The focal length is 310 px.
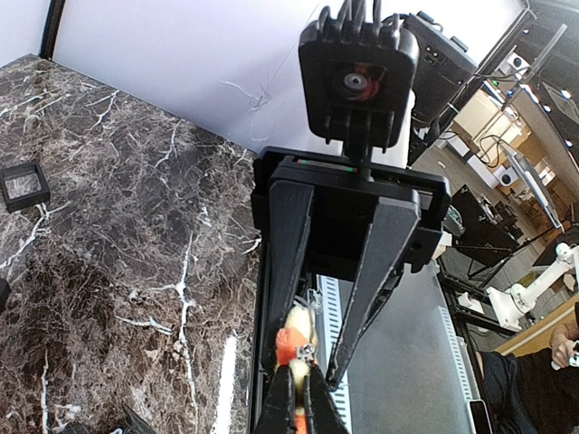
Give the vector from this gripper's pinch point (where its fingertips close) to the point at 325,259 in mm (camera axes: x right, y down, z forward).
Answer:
(20, -29, 81)

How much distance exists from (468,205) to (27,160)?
3.79 metres

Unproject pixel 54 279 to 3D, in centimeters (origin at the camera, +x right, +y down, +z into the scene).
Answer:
(-27.9, 7.9, 29.8)

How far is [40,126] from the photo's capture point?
42.2cm

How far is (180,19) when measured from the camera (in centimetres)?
57.5

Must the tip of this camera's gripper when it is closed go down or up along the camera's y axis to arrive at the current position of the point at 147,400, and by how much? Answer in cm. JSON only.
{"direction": "down", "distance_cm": 14.7}

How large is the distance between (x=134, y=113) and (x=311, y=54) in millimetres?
616

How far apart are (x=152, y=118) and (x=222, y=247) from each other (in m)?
0.34

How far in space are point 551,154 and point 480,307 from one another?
486.8 cm

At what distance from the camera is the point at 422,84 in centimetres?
16.7

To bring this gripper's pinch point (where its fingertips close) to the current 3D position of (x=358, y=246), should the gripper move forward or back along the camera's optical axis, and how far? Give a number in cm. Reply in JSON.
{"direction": "forward", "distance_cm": 7.4}

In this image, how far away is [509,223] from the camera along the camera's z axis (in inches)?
122.66

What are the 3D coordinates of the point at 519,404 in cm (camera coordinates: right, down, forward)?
(68.6, 55.6, 60.6)

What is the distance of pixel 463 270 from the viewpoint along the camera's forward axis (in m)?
2.86

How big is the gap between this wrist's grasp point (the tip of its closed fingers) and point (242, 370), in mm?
307

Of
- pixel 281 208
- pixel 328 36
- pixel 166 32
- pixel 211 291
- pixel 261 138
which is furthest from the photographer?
pixel 261 138

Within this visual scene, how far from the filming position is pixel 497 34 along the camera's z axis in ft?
1.79

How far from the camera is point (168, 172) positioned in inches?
20.88

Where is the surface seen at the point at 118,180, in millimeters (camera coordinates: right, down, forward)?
(-271, -56, 454)

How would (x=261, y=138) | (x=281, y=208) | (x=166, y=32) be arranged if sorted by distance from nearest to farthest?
(x=281, y=208), (x=166, y=32), (x=261, y=138)

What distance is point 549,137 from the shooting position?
11.967 ft

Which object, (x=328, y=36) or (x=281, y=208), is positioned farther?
(x=281, y=208)

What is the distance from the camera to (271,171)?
0.16 metres

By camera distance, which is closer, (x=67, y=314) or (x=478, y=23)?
(x=67, y=314)

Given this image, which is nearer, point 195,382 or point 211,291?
point 195,382

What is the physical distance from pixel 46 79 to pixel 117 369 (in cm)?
63.0

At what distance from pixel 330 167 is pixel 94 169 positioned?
17.51 inches
